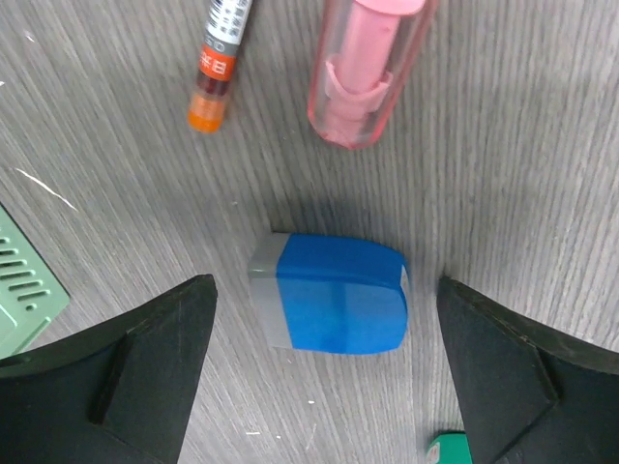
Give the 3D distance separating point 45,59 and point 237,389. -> Estimated: 180 mm.
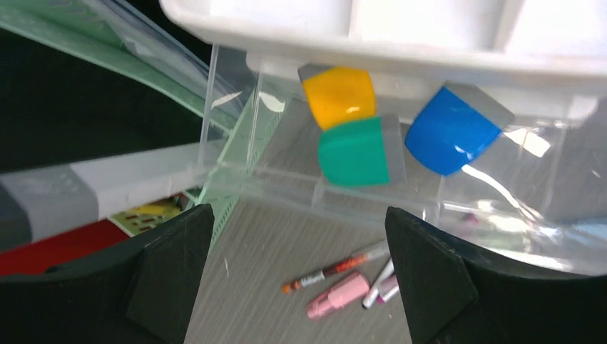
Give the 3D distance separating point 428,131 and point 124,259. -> Estimated: 167 mm.
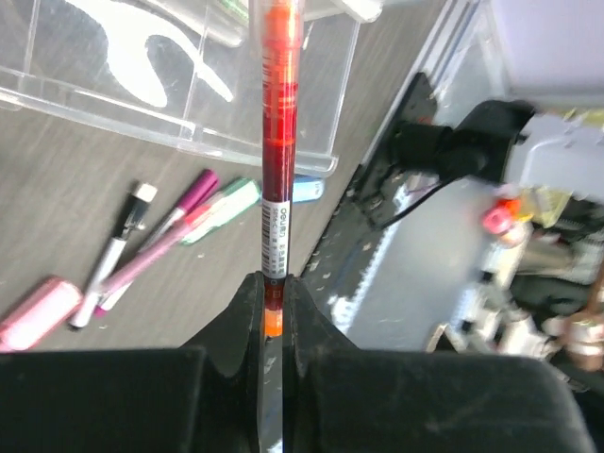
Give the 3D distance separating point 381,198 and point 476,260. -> Estimated: 414 mm.
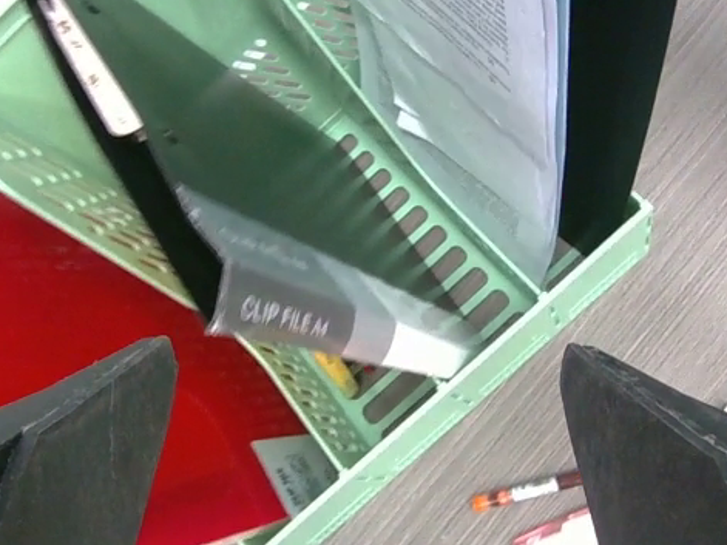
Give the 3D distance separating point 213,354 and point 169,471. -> Estimated: 120 mm.
